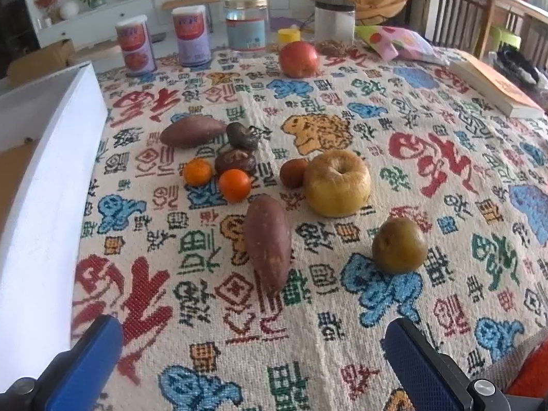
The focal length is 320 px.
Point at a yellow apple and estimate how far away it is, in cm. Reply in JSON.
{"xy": [337, 178], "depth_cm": 26.8}
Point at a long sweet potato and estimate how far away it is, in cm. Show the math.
Location: (266, 220)
Endpoints: (260, 194), (277, 291)
Span in pixels = sqrt((277 - 260)**2 + (291 - 194)**2) = 98 px
Actual span ~ 8.5 cm
Depth = focal length * actual span / span in pixels = 320 * 8.5 / 98 = 27.8 cm
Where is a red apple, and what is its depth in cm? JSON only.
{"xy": [297, 57], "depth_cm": 46.2}
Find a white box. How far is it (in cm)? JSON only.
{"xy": [60, 110], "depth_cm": 29.7}
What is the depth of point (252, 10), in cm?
50.3
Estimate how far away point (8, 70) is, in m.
1.999
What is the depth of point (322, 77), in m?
0.503
